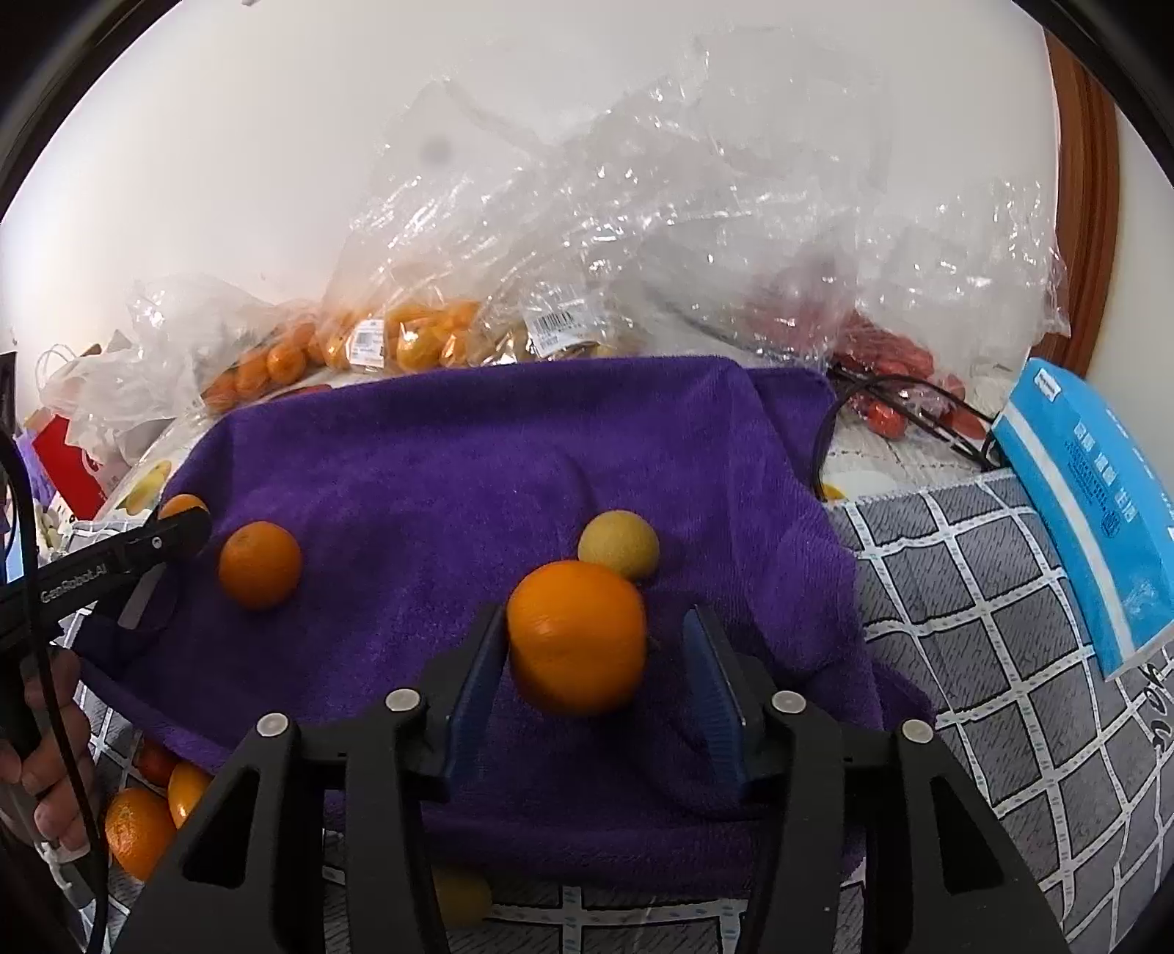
Width across the large orange at (572, 617), please.
Answer: 3 cm
Taking depth into account, what's the distance between the grey checked cloth at (963, 594) and the purple towel at (425, 492)?
Answer: 24 cm
